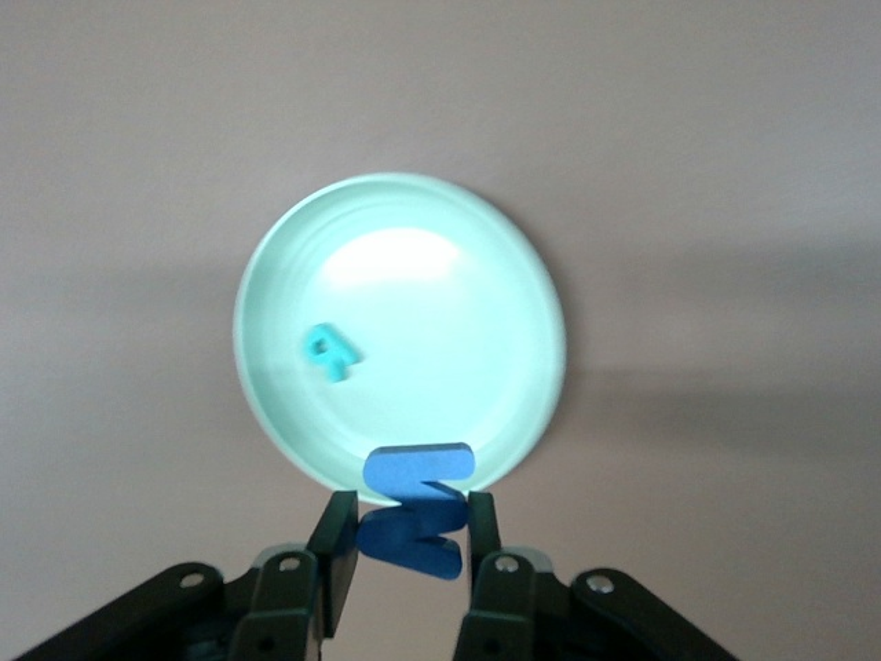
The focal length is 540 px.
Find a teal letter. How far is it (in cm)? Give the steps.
Pixel: (331, 351)
Endpoints: (309, 331), (348, 371)
Apparent size = √((348 - 309)² + (371 - 331)²) = 56 px
Actual size ≈ 3.6 cm
Distance = focal length · actual size / apparent size = 540 · 3.6 / 56 = 34.7 cm
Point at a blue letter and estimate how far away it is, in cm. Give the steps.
Pixel: (413, 507)
Endpoints: (406, 566), (421, 445)
Apparent size = √((421 - 406)² + (566 - 445)²) = 122 px
Actual size ≈ 3.4 cm
Distance = focal length · actual size / apparent size = 540 · 3.4 / 122 = 15.0 cm
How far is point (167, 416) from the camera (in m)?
0.391
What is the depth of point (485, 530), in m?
0.136
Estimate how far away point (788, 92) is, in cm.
26.9
